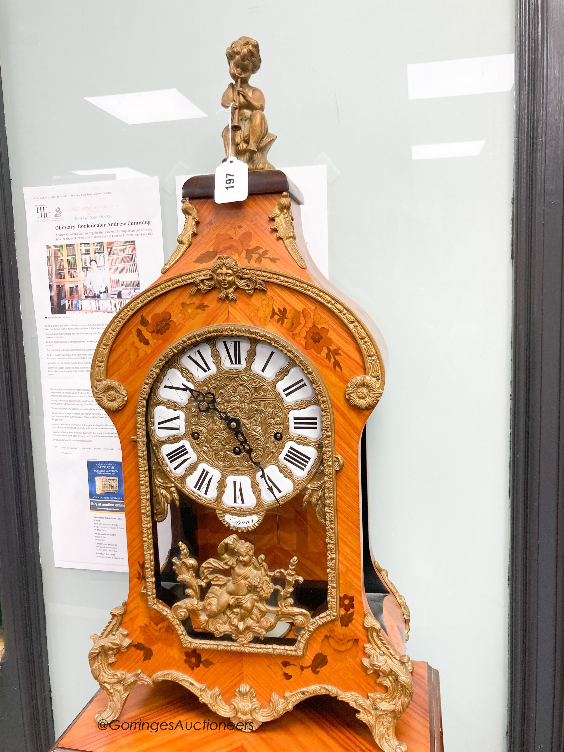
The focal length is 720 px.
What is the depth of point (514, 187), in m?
0.881
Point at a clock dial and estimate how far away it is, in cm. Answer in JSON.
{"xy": [236, 426], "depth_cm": 75.8}
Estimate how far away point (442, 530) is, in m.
0.944
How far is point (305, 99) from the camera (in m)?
0.920
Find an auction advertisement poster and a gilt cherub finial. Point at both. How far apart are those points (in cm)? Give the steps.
Auction advertisement poster: at (68, 328), depth: about 102.8 cm
Gilt cherub finial: at (247, 108), depth: about 78.3 cm
Gap in the image plane: about 34.5 cm
Depth gap = 102.8 - 78.3 = 24.5 cm
Total distance = sqrt(gap in the image plane^2 + depth gap^2) = sqrt(34.5^2 + 24.5^2) = 42.3 cm
